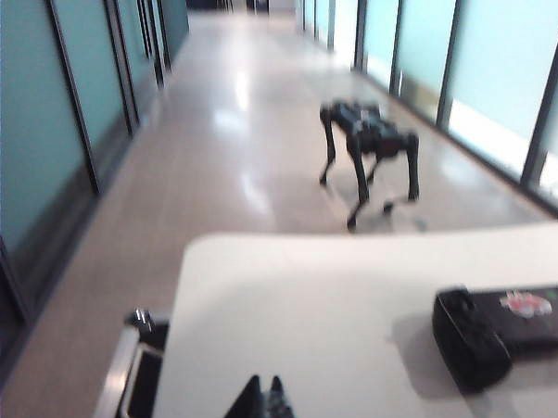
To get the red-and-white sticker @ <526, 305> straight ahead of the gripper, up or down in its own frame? down
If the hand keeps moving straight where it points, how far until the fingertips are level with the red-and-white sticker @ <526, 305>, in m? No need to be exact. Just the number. 0.29
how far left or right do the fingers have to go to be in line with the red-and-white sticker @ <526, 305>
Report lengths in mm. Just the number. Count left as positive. -240
